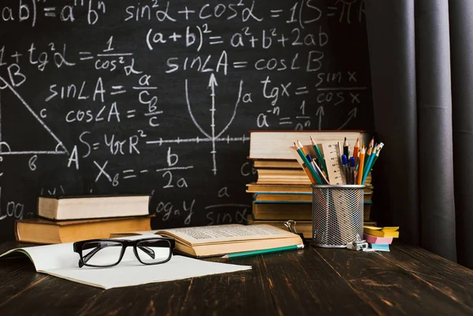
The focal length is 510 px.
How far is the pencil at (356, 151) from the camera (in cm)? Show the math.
Opposite edges: (358, 137), (355, 165)
Physical span across the view ≈ 6.5 cm
Apparent span = √((358 - 355)² + (165 - 137)²) = 28 px
Depth = focal length · physical span / apparent span = 510 · 6.5 / 28 = 118.4 cm
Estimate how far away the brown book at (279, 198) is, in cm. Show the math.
Opposite edges: (253, 198), (312, 197)
Physical span across the view ≈ 15.3 cm
Apparent span = √((312 - 253)² + (198 - 197)²) = 59 px
Depth = focal length · physical span / apparent span = 510 · 15.3 / 59 = 132.3 cm
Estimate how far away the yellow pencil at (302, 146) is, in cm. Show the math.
Opposite edges: (297, 140), (306, 154)
Physical span across the view ≈ 4.1 cm
Apparent span = √((306 - 297)² + (154 - 140)²) = 17 px
Depth = focal length · physical span / apparent span = 510 · 4.1 / 17 = 123.0 cm
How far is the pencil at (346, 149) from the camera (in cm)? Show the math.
Opposite edges: (345, 137), (346, 157)
Physical span across the view ≈ 4.7 cm
Apparent span = √((346 - 345)² + (157 - 137)²) = 20 px
Depth = focal length · physical span / apparent span = 510 · 4.7 / 20 = 119.8 cm
